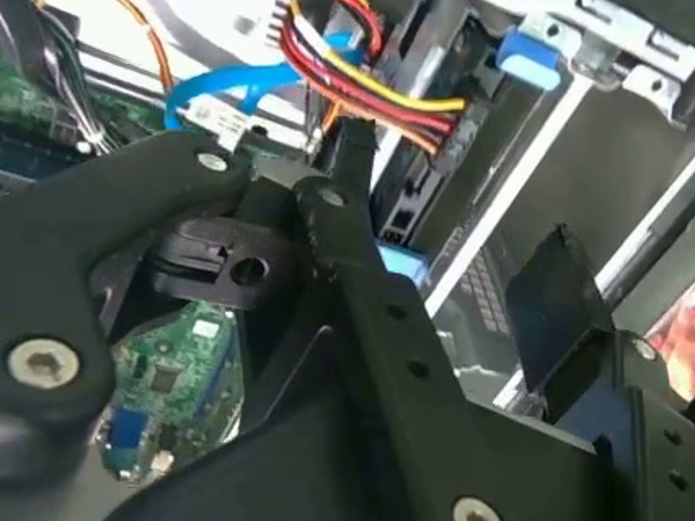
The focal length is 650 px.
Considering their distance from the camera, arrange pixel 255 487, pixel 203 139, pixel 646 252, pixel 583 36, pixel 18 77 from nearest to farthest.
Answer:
pixel 255 487 < pixel 203 139 < pixel 583 36 < pixel 646 252 < pixel 18 77

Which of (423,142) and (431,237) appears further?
(431,237)

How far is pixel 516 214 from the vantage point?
0.301m

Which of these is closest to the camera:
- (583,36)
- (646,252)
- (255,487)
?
(255,487)

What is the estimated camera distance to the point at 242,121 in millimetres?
281

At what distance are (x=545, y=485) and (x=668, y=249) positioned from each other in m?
0.132

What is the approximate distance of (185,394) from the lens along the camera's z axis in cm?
44.5

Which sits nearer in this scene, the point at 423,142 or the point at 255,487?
the point at 255,487

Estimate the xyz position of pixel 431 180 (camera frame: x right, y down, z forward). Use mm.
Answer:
(25, -24, 190)

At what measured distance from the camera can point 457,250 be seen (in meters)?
0.206

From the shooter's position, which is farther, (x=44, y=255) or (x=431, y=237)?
(x=431, y=237)

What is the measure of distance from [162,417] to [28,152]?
0.704 feet

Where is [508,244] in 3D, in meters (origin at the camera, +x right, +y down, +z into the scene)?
(0.076, -0.008, 0.301)

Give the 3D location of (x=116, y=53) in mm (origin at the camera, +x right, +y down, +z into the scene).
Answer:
(-107, -97, 309)

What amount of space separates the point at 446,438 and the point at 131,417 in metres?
0.419

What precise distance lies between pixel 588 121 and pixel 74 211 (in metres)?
0.228

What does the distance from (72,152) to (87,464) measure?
0.282 meters

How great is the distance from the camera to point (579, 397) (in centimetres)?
11.2

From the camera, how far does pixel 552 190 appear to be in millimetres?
274

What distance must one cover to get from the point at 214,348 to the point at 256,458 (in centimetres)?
36.2

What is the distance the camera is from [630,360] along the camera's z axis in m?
0.112

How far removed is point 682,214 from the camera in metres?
0.183

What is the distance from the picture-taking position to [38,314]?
0.069 meters
